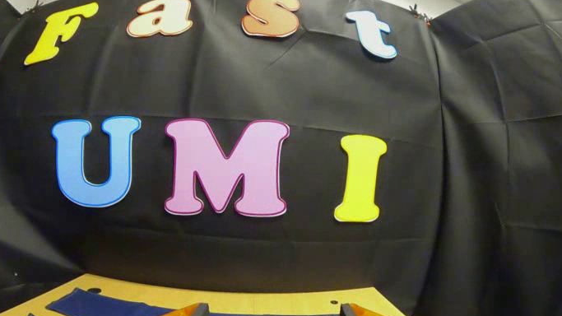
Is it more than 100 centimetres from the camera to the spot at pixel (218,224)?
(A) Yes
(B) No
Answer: B
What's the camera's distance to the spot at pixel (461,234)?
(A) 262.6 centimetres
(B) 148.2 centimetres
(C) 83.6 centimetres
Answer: C
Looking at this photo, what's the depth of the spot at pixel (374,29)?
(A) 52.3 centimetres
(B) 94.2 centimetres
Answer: B
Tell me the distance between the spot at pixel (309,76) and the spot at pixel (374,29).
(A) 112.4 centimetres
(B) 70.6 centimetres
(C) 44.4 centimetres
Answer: C
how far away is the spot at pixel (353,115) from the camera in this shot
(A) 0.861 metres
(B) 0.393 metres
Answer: A
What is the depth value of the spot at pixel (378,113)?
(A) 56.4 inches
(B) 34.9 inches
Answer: B
